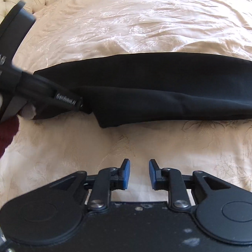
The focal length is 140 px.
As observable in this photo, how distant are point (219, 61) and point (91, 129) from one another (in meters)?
0.250

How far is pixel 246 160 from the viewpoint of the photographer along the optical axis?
13.6 centimetres

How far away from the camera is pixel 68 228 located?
40 mm

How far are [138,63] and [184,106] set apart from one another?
123mm

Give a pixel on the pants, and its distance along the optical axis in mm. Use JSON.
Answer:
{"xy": [174, 87], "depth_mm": 204}

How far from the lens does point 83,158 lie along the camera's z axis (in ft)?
0.683

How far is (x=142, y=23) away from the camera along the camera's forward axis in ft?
1.021

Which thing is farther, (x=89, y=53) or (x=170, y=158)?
(x=89, y=53)

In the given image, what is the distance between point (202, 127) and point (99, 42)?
31.0cm

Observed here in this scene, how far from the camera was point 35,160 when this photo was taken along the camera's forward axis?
235 mm

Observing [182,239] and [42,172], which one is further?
[42,172]

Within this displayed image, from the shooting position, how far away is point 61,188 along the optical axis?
7.2 cm

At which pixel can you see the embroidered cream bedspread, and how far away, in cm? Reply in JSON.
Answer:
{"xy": [174, 29], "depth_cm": 26.9}

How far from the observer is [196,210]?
4.7cm

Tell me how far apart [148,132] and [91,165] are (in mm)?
94

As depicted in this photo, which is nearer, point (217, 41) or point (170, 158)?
point (170, 158)

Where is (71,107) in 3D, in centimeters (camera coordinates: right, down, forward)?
(-6.2, -2.1, 15.4)

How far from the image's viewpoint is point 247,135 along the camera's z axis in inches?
5.84

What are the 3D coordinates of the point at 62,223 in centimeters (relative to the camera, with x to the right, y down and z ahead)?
(-2.5, 3.7, 4.1)
